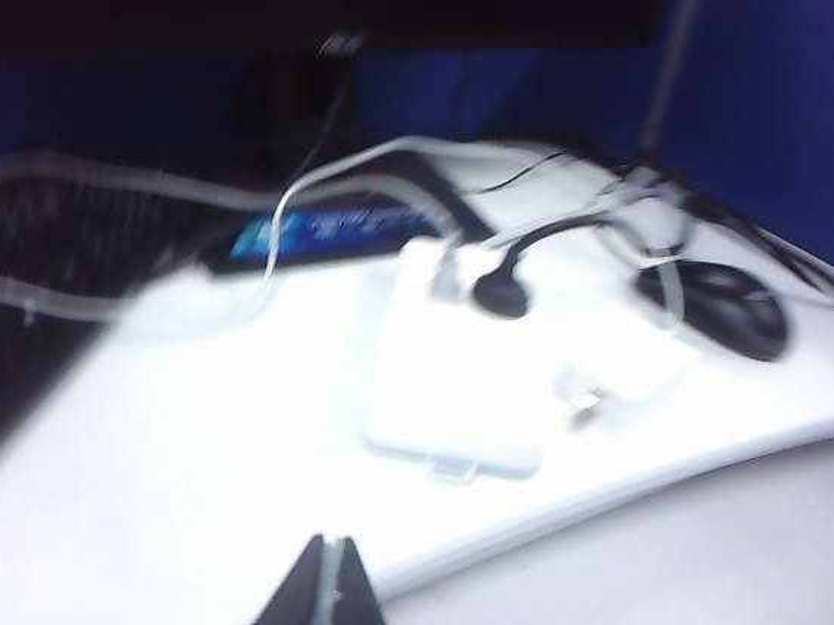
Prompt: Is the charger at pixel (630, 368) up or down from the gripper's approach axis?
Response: down

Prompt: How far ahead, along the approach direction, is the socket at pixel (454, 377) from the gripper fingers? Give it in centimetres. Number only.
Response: 22

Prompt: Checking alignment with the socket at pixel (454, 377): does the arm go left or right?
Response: right

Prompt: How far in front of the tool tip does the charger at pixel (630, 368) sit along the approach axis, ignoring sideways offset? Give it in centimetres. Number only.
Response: 24

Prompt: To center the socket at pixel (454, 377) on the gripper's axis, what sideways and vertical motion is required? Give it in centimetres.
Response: right by 4 / down by 14

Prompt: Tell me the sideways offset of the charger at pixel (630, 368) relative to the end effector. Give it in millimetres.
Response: right by 134

